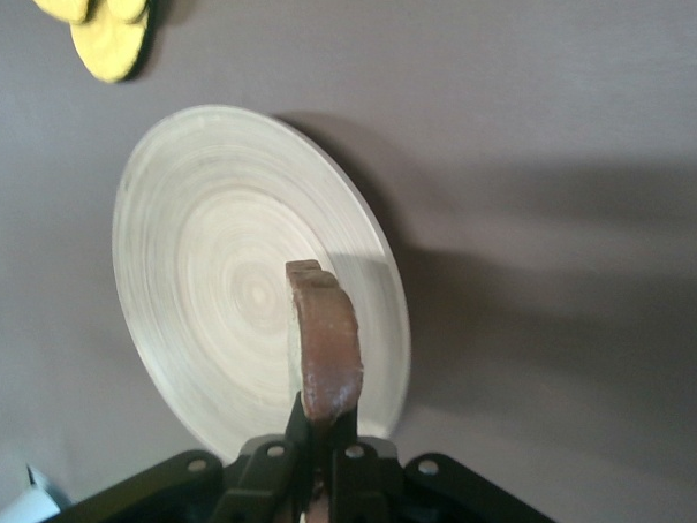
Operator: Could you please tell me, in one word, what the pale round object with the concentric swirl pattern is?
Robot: Plate
Operator: Depth check: is the point at 336,167 in front of the plate at 219,257 from the camera's point of view? (Y/N)
Robot: Y
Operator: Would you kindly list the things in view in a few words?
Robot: Bread slice, plate, black gripper, yellow object, light-coloured object
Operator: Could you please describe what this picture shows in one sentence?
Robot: A black gripper holds a slice of bread with a brown crust over a pale round plate on a grey surface, with a yellow object and a light-coloured object partly visible at the edges.
Operator: what is distance of the point at 489,98 to the camera
Robot: Roughly 24.9 cm.
